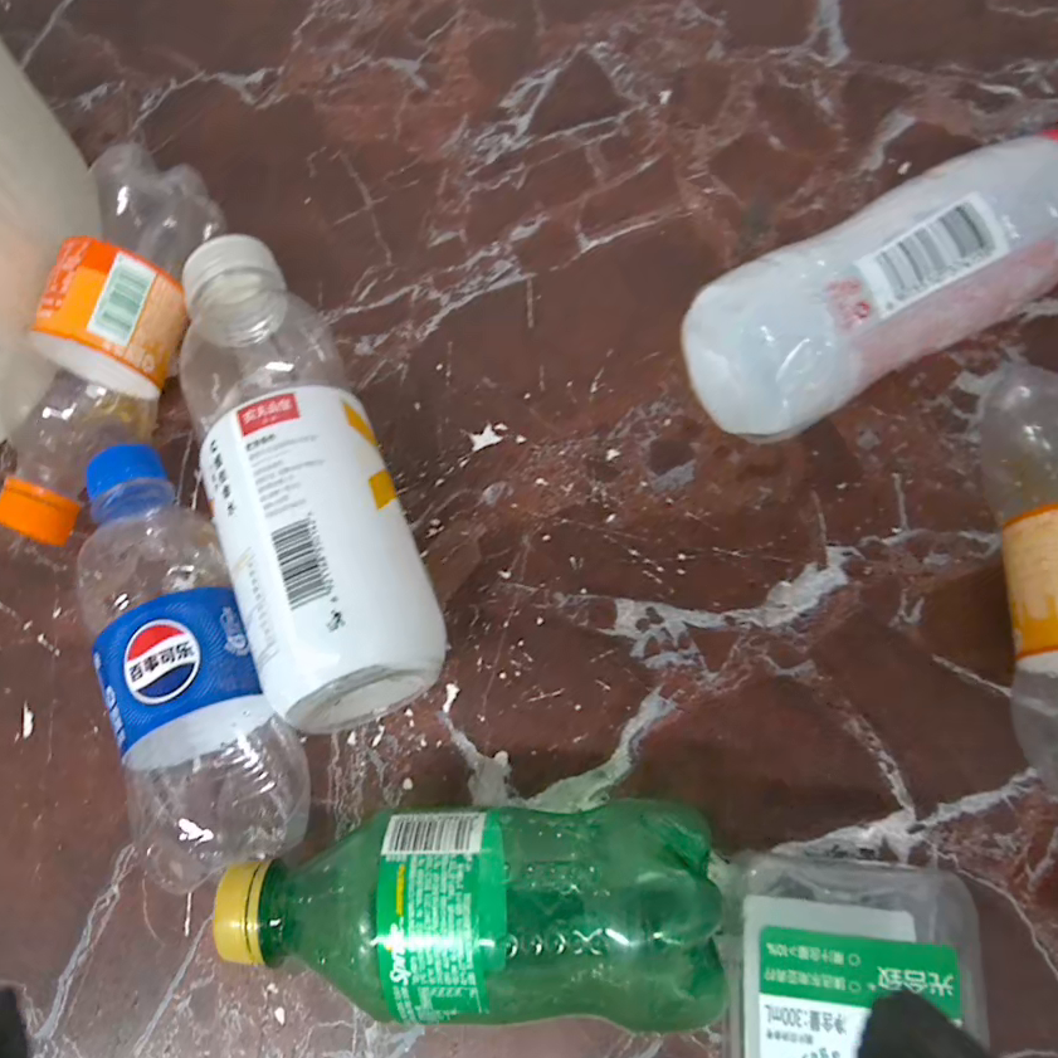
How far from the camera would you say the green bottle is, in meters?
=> 0.248 metres
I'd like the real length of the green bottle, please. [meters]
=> 0.161 metres
